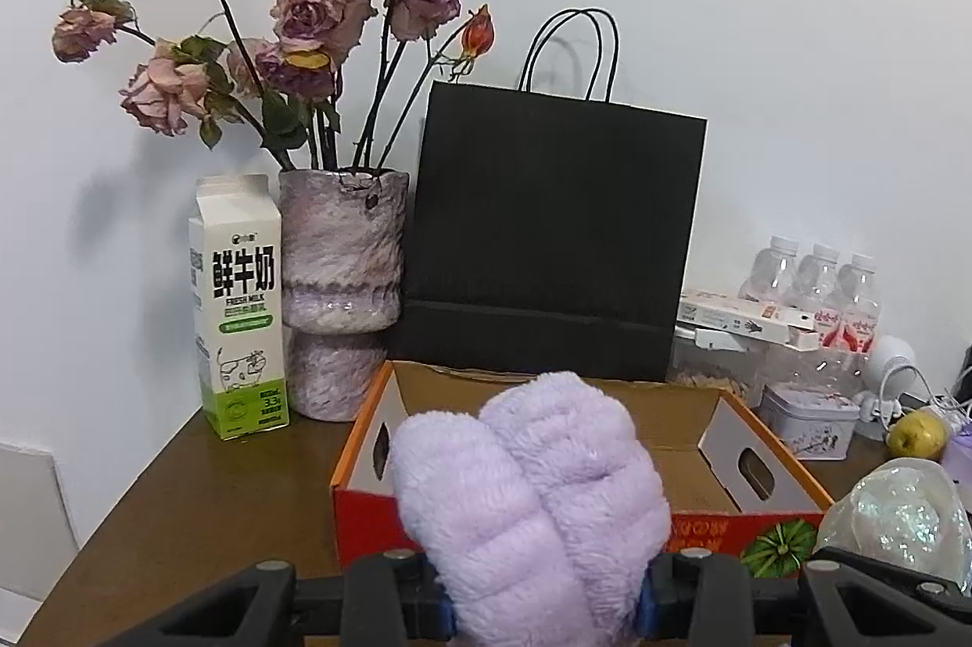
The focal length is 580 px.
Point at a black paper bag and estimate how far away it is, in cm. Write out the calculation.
Location: (550, 219)
Endpoints: (410, 216), (685, 259)
Apparent size = sqrt((685 - 410)^2 + (259 - 216)^2) = 278 px
True size ≈ 25.0 cm
Distance = focal length * true size / apparent size = 580 * 25.0 / 278 = 52.2 cm
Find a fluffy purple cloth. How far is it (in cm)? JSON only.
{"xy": [536, 505], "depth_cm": 11.3}
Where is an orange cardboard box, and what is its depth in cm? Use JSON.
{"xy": [737, 491], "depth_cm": 49.1}
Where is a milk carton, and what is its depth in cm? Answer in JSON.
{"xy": [237, 226], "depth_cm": 42.3}
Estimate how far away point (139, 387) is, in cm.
61.1
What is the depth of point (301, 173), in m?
0.447
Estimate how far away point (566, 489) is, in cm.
11.5
